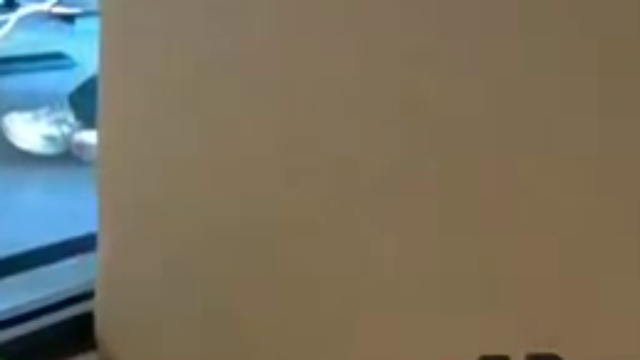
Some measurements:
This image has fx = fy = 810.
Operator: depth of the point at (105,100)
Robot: about 0.291 meters
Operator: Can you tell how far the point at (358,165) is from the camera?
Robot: about 0.219 meters
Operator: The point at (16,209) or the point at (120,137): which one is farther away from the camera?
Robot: the point at (16,209)
